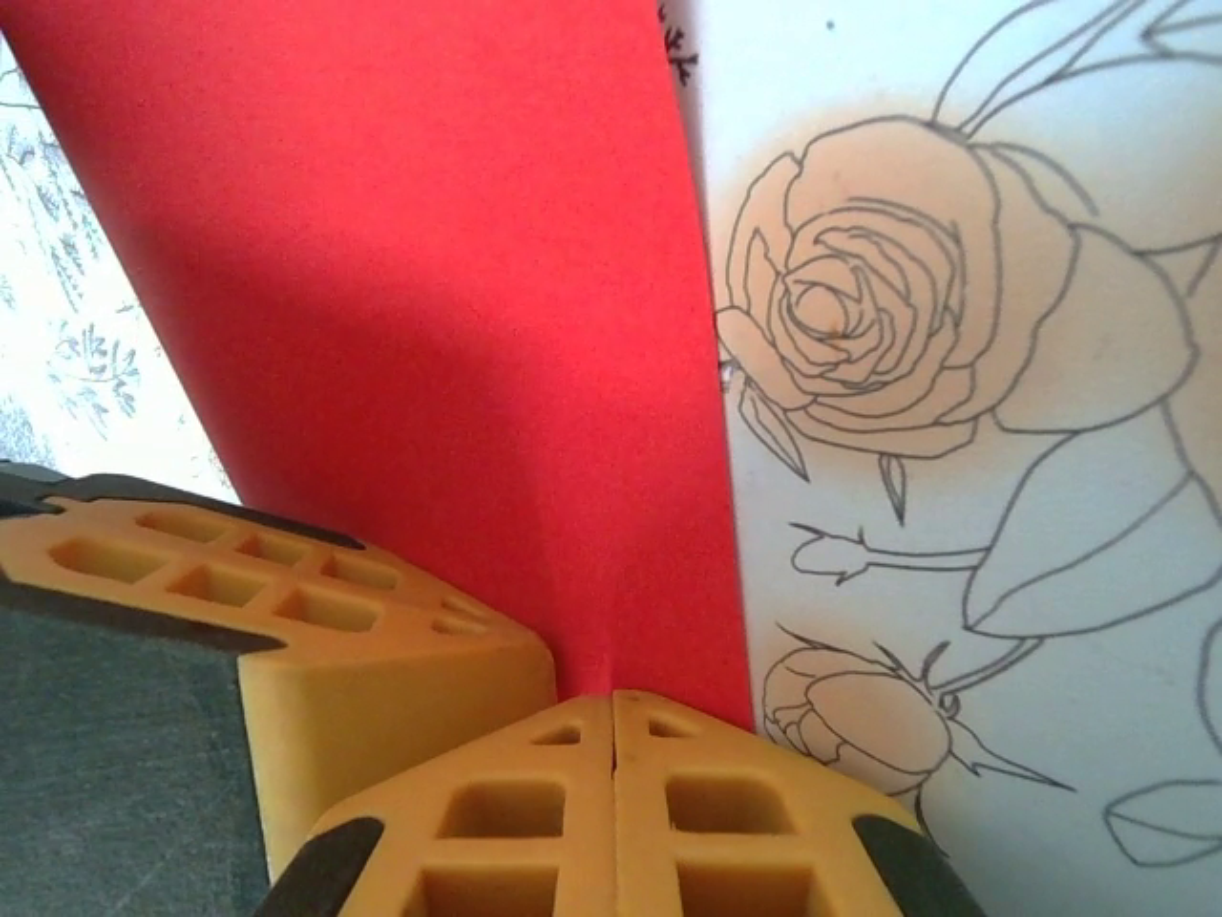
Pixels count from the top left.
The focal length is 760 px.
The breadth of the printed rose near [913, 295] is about 3 cm.
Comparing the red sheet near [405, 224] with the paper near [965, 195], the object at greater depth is the red sheet.
